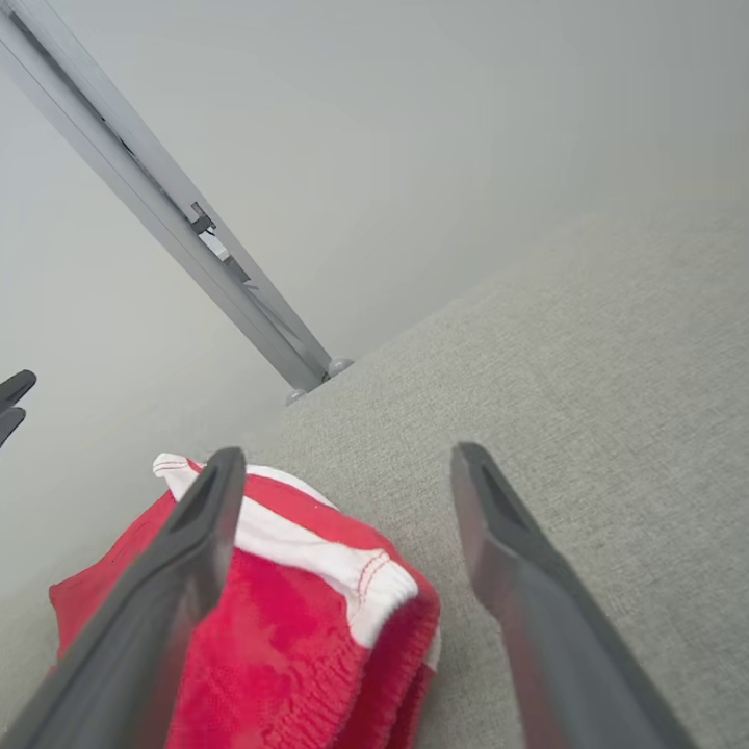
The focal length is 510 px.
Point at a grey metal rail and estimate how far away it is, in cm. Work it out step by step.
Position in the image: (162, 198)
Edges: (125, 204), (174, 161)
Size in pixels = √((174 − 125)² + (204 − 161)²) = 65 px
Physical size ≈ 7.3 cm
Depth = focal length × physical size / size in pixels = 510 × 7.3 / 65 = 57.3 cm
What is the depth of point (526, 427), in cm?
22.5
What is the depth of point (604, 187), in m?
0.570
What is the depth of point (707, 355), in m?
0.197
